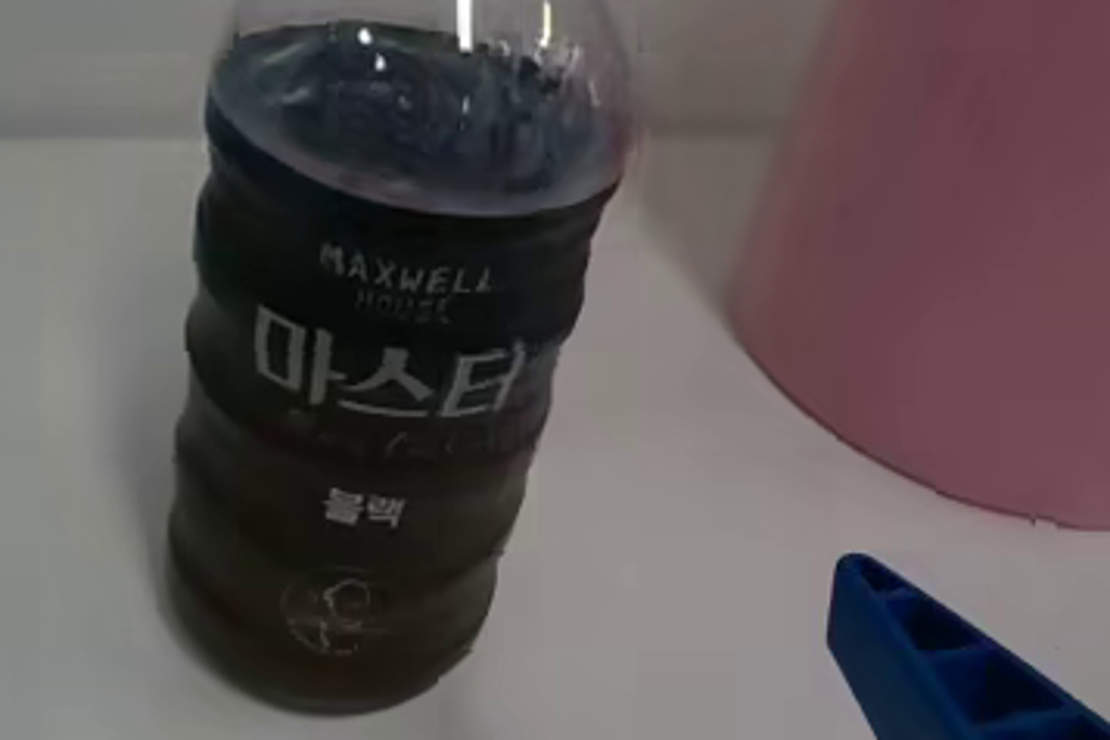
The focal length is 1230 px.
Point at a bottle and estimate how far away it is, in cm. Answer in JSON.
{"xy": [399, 240], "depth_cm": 17.4}
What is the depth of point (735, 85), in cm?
49.3
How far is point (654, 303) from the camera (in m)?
0.394
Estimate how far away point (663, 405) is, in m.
0.350
